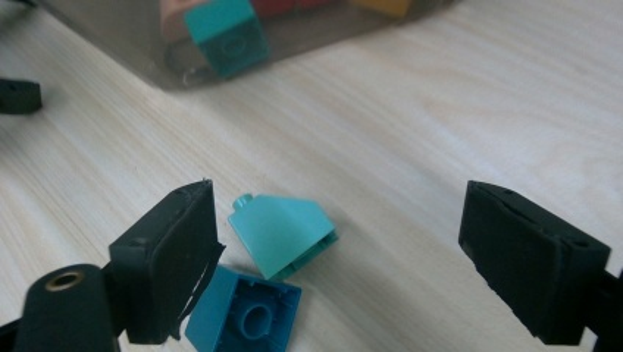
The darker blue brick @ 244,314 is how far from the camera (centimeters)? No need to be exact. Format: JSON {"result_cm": 12}
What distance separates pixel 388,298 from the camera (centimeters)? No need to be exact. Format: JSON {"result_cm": 14}
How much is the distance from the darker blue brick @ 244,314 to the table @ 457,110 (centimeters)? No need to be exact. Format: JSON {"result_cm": 14}
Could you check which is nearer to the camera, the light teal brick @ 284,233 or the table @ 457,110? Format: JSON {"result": "light teal brick"}
